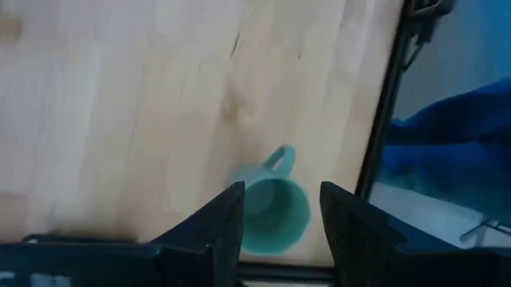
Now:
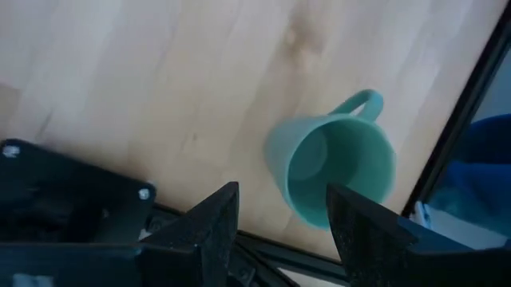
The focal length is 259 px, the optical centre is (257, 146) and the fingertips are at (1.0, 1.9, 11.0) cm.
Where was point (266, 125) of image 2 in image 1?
[222, 174]
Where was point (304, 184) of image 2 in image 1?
[258, 217]
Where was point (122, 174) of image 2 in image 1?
[118, 238]
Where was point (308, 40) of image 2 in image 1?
[241, 106]
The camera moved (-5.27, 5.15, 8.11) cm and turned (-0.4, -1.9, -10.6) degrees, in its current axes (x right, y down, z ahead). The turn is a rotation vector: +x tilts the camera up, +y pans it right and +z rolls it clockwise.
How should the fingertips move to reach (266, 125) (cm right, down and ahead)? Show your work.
In image 1: (222, 174)
Lens distortion: small
Without the rotation = (222, 174) rotated by (0.4, 1.9, 10.6) degrees = (226, 166)
Disparity in y = 166 - 125 = 41 px
Pixels from centre = 166 - 146 = 20 px
Depth = (focal length · move down - pixels from centre · move ahead) / disparity = (259 · 5.15 - 20 · 8.11) / 41 = (1333.85 - 162.2) / 41 = 1171.65 / 41 = 28.6 cm
Right of the camera = (x - centre x) · depth / focal length = (266 - 257) · 28.6 / 259 = 1.0 cm
Down from the camera = (y - centre y) · depth / focal length = (125 - 146) · 28.6 / 259 = -2.3 cm
Offset = (right, down, depth) - fingertips = (1.0, -2.3, 28.6) - (1.0, 1.9, 11.0) = (0.0, -4.2, 17.6) cm
Is that point where the fingertips would close? no
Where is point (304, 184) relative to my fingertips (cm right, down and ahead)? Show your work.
In image 1: (258, 217)
Lens distortion: small
Without the rotation = (258, 217) rotated by (0.4, 1.9, 10.6) degrees = (254, 215)
Disparity in x = 254 - 304 = -50 px
Pixels from centre = 254 - 257 = -3 px
Depth = (focal length · move right - pixels from centre · move ahead) / disparity = (259 · (-5.27) - (-3) · 8.11) / (-50) = (-1364.93 - (-24.33)) / (-50) = -1340.6 / (-50) = 26.8 cm
Right of the camera = (x - centre x) · depth / focal length = (304 - 257) · 26.8 / 259 = 4.9 cm
Down from the camera = (y - centre y) · depth / focal length = (184 - 146) · 26.8 / 259 = 3.9 cm
Offset = (right, down, depth) - fingertips = (4.9, 3.9, 26.8) - (1.0, 1.9, 11.0) = (3.9, 2.0, 15.8) cm
Is that point where the fingertips would close? no
